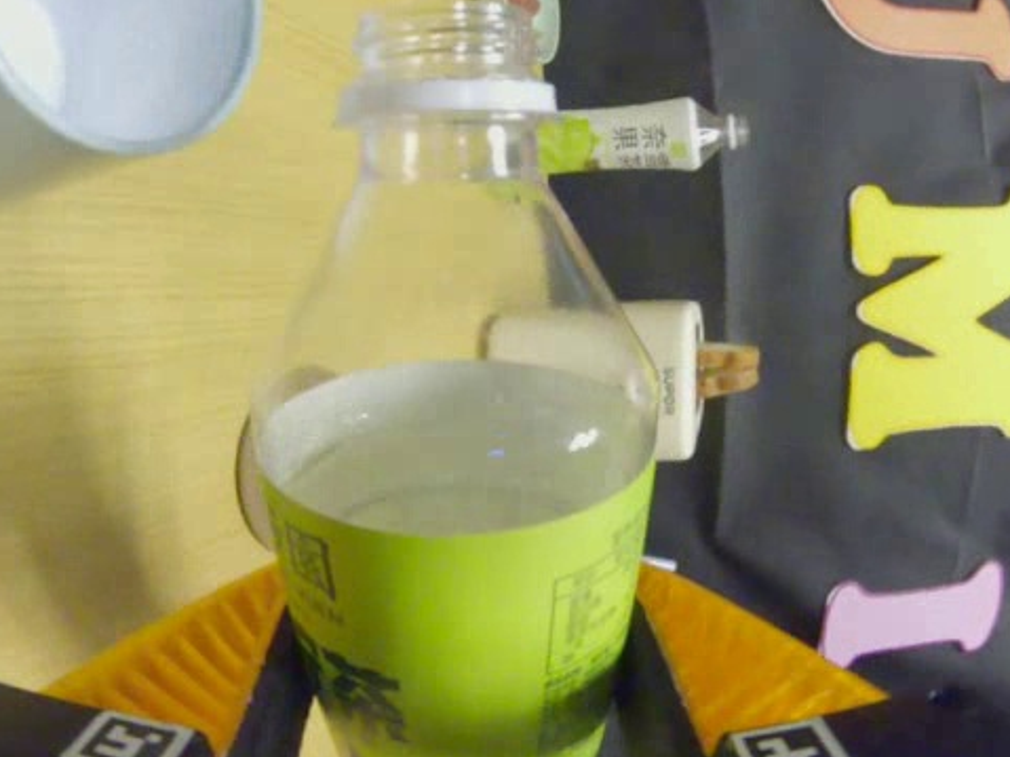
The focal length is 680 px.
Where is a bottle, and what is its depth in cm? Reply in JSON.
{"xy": [448, 456], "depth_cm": 9.2}
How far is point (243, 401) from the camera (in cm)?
31.4
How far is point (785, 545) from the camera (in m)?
0.739
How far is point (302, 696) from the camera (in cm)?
11.0
